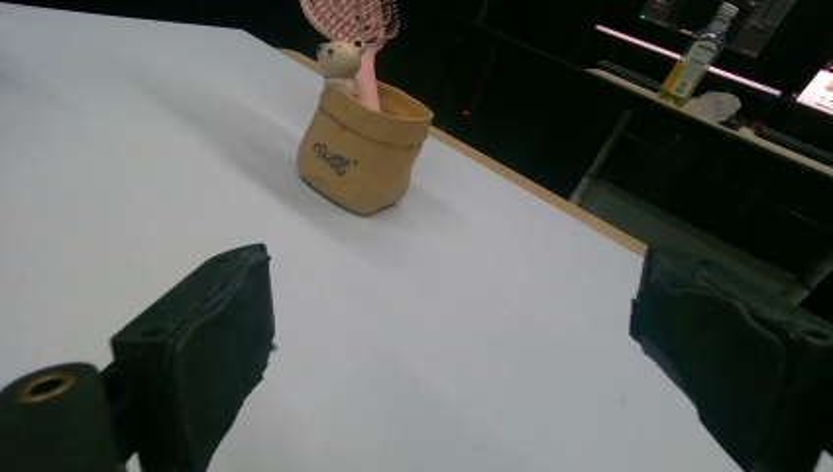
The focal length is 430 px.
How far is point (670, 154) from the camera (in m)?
1.536
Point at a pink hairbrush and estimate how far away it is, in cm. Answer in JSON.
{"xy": [348, 20], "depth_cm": 30.8}
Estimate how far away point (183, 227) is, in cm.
23.7
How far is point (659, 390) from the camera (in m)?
0.253
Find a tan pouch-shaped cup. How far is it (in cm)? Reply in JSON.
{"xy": [360, 148], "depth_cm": 28.0}
